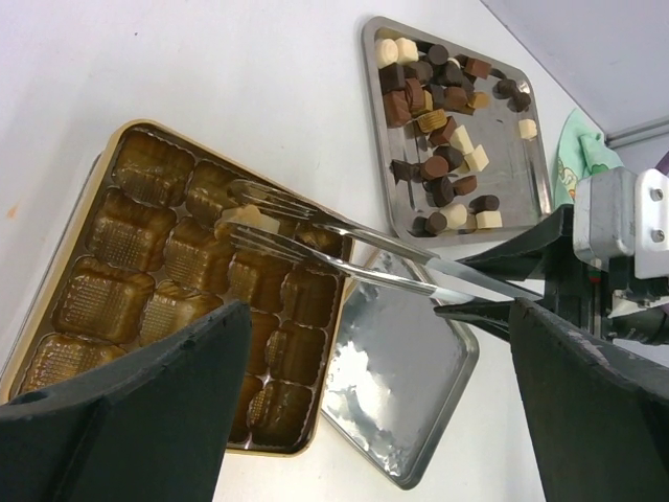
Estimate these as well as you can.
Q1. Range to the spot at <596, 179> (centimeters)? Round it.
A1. 19 centimeters.

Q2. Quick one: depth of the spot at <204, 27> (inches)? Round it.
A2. Its depth is about 15 inches.

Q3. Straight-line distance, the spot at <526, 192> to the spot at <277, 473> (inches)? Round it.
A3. It comes to 20 inches.

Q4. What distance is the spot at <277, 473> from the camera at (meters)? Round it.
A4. Approximately 0.36 meters.

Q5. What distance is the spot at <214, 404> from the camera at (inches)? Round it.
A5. Maybe 5 inches.

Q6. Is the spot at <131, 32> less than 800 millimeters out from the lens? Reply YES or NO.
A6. YES

